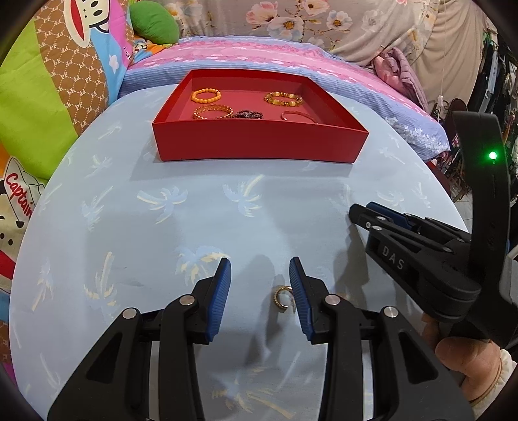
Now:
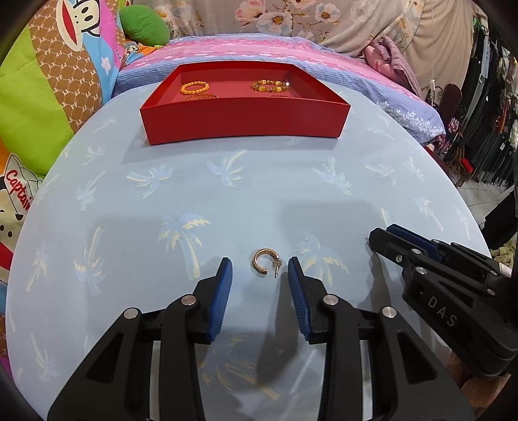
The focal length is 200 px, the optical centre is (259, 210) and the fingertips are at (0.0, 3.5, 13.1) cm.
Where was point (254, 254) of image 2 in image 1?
[275, 290]
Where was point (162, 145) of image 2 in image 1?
[173, 163]
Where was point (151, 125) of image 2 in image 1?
[163, 141]
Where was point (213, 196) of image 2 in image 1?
[231, 226]
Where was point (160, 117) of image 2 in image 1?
[173, 134]
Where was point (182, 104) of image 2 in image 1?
[197, 122]
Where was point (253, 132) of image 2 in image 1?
[270, 155]
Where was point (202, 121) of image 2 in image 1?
[219, 141]
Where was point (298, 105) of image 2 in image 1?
[319, 131]
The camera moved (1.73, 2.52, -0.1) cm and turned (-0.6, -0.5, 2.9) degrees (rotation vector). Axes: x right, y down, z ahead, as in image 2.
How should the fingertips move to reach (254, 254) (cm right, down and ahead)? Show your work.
Same point in image 1: (275, 290)
Lens distortion: too large to triangulate
Depth ~ 13.5 cm
Right of the camera = (x - centre x) * depth / focal length = (254 - 259) * 13.5 / 200 = -0.3 cm
Down from the camera = (y - centre y) * depth / focal length = (254 - 210) * 13.5 / 200 = 3.0 cm
Offset = (right, down, depth) - fingertips = (-0.3, 3.0, 13.5) - (0.0, 3.5, 13.1) = (-0.3, -0.5, 0.4) cm
Between the fingers? maybe
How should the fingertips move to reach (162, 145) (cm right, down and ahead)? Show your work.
Same point in image 1: (173, 163)
Lens distortion: too large to triangulate
Depth ~ 20.2 cm
Right of the camera ~ -11.2 cm
Down from the camera ~ -7.4 cm
Offset = (right, down, depth) - fingertips = (-11.2, -7.4, 20.2) - (0.0, 3.5, 13.1) = (-11.2, -10.9, 7.1) cm
Between the fingers? no
